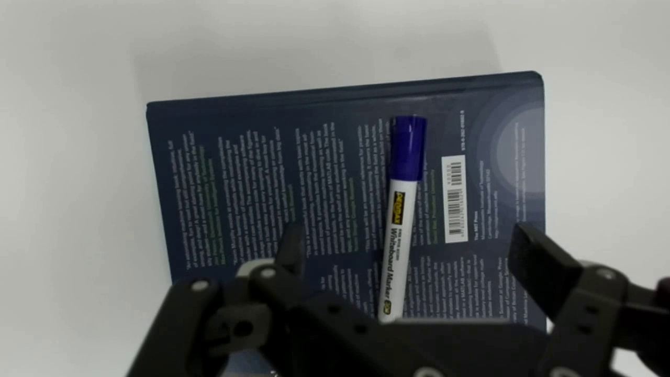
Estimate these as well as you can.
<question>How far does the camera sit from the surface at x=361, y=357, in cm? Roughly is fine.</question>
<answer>~8 cm</answer>
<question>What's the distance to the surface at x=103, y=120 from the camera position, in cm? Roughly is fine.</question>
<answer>~27 cm</answer>
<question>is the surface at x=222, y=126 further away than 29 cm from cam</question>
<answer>Nope</answer>
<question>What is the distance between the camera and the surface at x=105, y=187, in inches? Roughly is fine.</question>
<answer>~11 in</answer>
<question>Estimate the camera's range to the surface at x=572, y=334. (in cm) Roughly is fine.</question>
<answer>~8 cm</answer>
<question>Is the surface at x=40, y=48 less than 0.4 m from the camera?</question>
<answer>Yep</answer>
